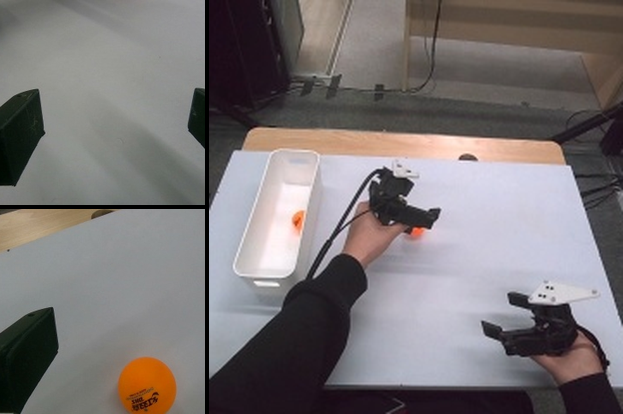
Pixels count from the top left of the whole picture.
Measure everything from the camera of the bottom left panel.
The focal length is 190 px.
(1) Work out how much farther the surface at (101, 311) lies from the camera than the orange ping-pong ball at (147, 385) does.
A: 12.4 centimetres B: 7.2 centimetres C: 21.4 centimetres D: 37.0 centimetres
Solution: B
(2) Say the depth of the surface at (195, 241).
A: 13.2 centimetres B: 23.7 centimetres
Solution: B
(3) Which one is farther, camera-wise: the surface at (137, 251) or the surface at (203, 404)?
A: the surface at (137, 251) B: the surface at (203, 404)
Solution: A
